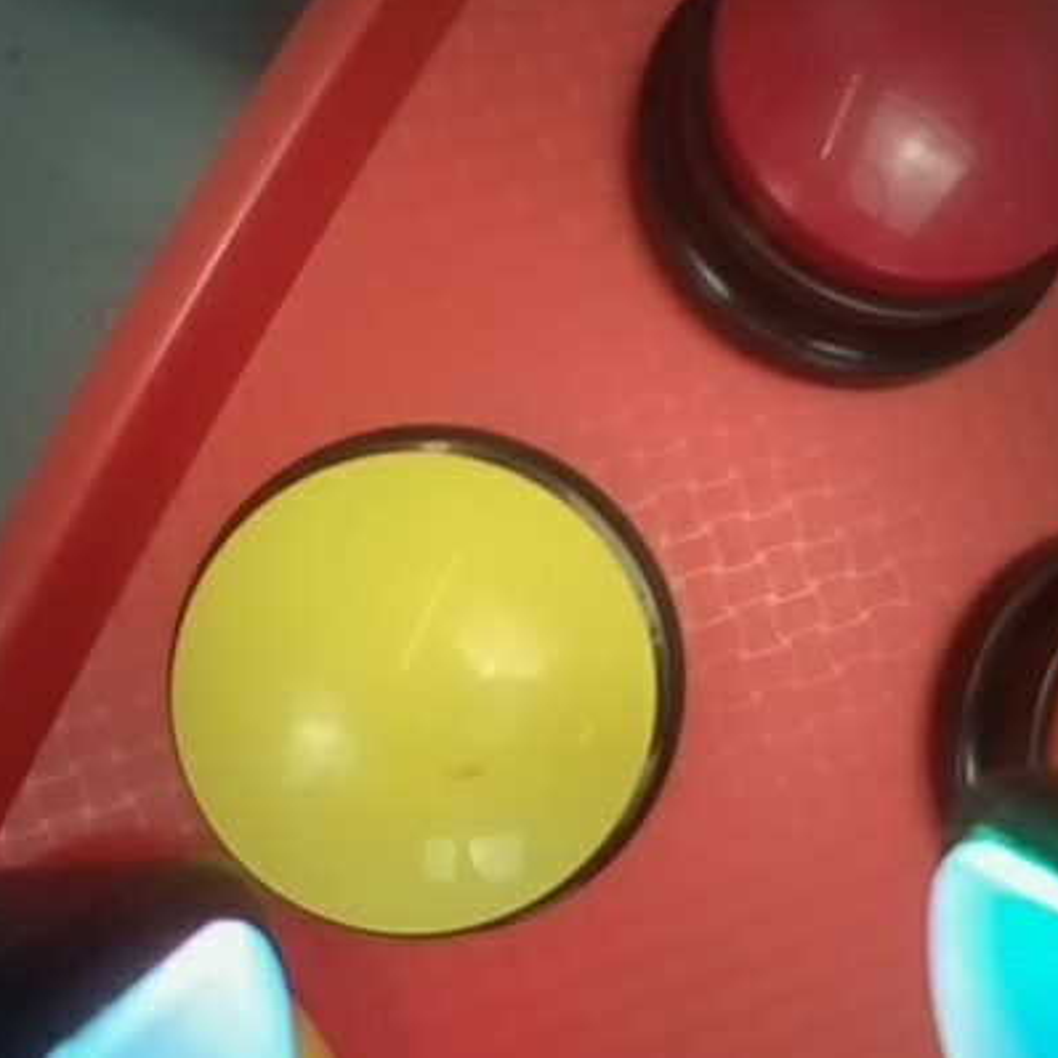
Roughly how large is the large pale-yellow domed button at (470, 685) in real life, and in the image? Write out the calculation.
Real size ≈ 7.6 cm
Opposite edges: (171, 685), (679, 685)
Size in the image = 679 - 171 = 508 px
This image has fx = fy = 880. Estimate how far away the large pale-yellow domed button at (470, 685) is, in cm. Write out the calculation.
Distance from the camera = focal length · real size / size in the image = 880 · 7.6 / 508 = 13.2 cm
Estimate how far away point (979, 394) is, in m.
0.172
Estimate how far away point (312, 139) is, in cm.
14.9
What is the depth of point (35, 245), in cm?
20.5
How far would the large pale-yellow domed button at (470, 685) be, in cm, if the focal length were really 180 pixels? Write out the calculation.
Distance from the camera = focal length · real size / size in the image = 180 · 7.6 / 508 = 2.7 cm
